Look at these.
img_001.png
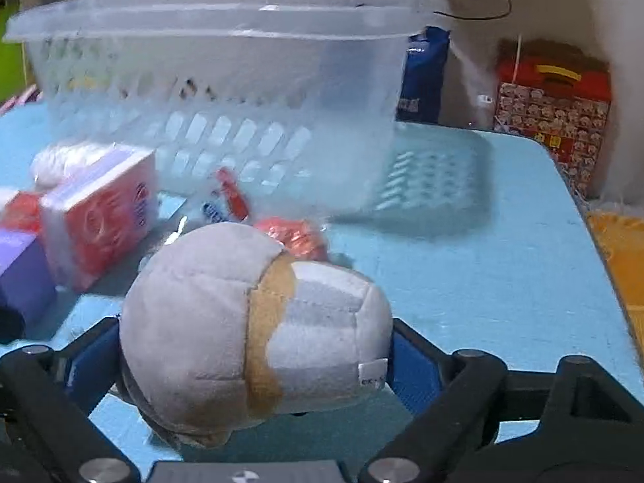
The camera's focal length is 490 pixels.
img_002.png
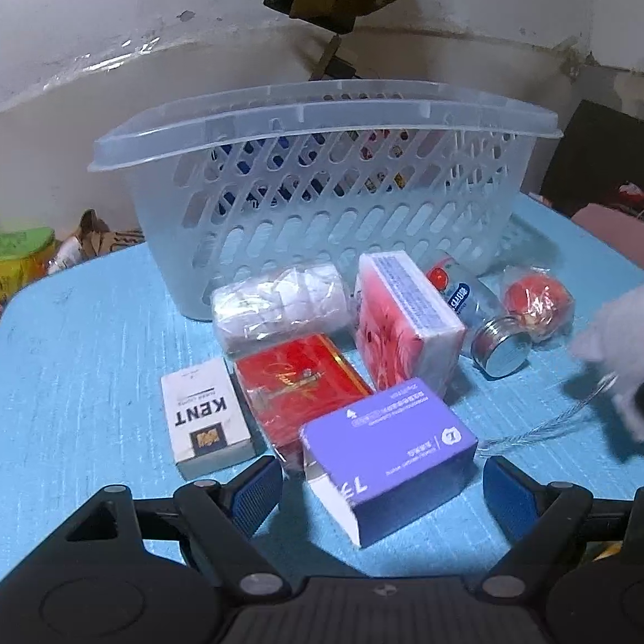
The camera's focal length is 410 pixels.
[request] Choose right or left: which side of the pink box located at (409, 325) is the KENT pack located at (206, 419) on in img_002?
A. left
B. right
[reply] A
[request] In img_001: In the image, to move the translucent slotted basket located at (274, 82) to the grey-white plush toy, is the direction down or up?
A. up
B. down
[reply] B
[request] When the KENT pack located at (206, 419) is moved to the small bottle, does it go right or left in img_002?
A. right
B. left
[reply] A
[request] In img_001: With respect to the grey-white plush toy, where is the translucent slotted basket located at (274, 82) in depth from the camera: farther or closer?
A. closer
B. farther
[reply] B
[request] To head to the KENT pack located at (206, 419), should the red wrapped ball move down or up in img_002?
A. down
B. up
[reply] A
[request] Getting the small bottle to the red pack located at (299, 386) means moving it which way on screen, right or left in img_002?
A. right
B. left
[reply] B
